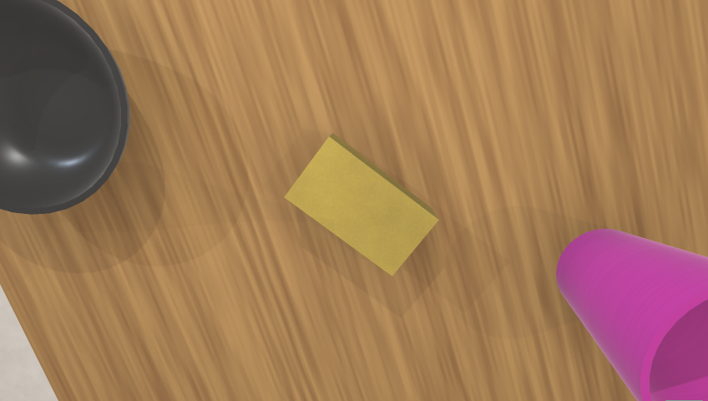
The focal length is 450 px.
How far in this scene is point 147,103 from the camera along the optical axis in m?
0.231

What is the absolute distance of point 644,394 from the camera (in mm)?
155

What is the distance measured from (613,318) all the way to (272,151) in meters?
0.172

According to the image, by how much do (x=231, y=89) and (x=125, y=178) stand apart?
0.247 ft

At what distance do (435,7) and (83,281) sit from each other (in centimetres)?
24.1

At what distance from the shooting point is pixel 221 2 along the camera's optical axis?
22.0 cm

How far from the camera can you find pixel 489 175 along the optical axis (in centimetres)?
23.5

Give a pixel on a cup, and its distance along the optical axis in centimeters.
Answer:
(641,309), 16.2 centimeters

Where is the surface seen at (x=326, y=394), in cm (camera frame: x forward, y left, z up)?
(26.5, 1.6, -11.4)

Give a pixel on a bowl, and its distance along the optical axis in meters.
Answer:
[56,108], 0.229 meters

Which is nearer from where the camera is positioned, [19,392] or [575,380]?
[575,380]

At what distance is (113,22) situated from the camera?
0.733 ft

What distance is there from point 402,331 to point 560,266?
0.304ft

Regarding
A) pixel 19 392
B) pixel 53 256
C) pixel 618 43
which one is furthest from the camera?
pixel 19 392

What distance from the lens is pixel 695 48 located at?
219 millimetres

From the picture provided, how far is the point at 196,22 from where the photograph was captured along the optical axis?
222 millimetres

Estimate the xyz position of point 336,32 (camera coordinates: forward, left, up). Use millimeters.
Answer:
(222, 9, 83)

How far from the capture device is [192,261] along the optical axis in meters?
0.249

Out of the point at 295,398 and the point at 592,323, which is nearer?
the point at 592,323

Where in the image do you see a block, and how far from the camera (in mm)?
[361,205], 215 mm
